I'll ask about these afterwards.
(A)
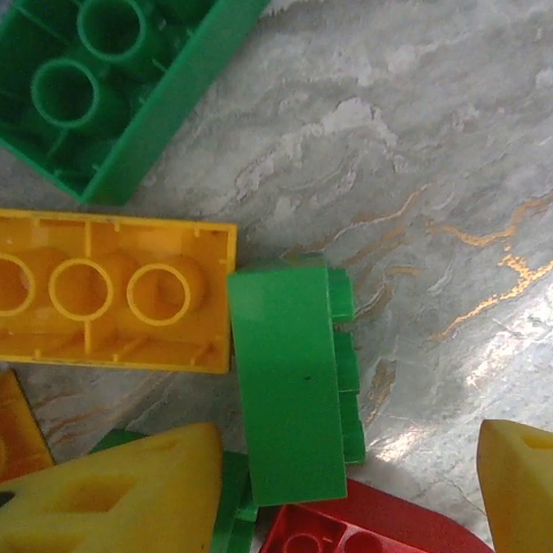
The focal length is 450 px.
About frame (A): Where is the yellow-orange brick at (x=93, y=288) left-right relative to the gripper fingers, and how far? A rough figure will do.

That's 2 in to the left.

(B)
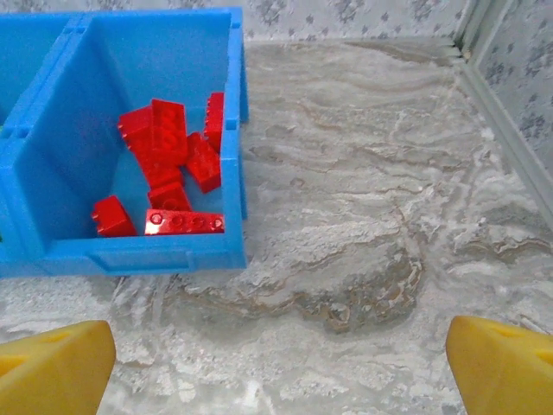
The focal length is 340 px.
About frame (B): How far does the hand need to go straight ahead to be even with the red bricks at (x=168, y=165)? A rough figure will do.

Something like 9 in.

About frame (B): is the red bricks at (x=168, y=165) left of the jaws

Yes

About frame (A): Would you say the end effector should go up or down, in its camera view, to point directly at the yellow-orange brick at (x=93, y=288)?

I'd say up.

